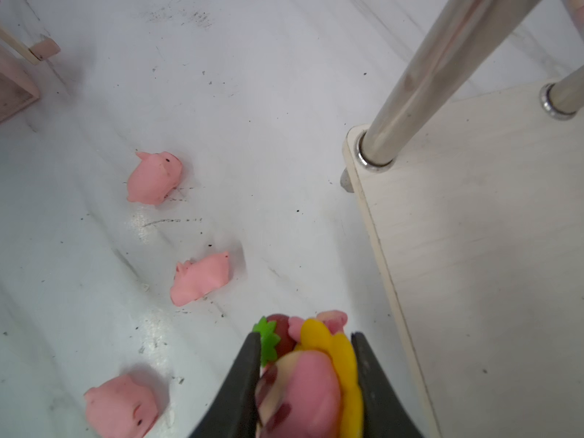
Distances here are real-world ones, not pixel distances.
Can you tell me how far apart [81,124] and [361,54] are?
0.952 feet

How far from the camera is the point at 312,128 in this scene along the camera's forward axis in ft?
0.80

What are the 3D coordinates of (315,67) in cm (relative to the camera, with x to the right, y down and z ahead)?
(2.5, -15.2, 25.5)

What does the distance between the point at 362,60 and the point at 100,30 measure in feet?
0.91

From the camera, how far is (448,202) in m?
0.17

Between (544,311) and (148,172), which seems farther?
(148,172)

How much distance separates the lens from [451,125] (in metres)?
0.18

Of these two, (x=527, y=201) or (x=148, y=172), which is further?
(x=148, y=172)

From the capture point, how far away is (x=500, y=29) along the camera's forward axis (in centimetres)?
7.6

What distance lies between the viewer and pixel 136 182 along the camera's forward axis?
0.673 feet

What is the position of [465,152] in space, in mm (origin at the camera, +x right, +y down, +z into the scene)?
(128, -46, 173)

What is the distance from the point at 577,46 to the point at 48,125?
58.5cm

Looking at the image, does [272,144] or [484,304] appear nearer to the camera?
[484,304]

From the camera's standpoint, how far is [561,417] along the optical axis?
0.478ft

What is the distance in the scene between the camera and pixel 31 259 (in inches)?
8.61

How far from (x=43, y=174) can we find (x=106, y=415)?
0.646 ft

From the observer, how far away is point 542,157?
0.17m
